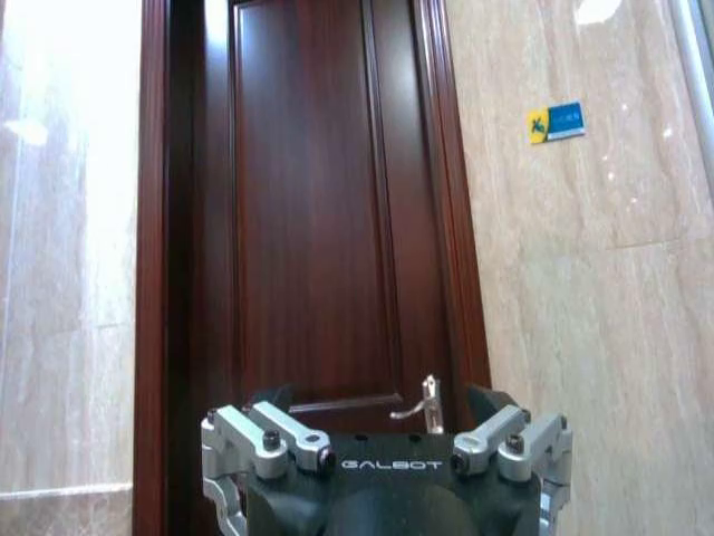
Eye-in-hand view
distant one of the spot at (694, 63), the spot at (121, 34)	the spot at (121, 34)
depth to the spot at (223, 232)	1.02 m
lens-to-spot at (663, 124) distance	0.80 m
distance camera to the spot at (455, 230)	0.82 m
